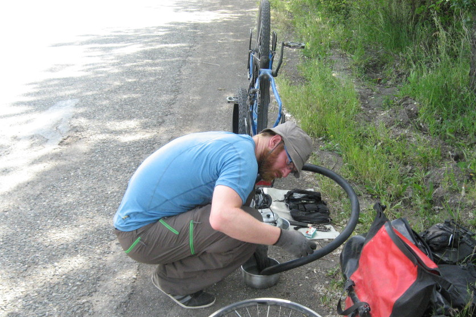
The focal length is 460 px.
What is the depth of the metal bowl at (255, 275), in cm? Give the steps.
Edge pixels: (241, 275), (280, 275)
Actual span ≈ 27.1 cm
Span in pixels = 280 - 241 = 39 px
Depth = focal length × actual span / span in pixels = 460 × 27.1 / 39 = 319.6 cm
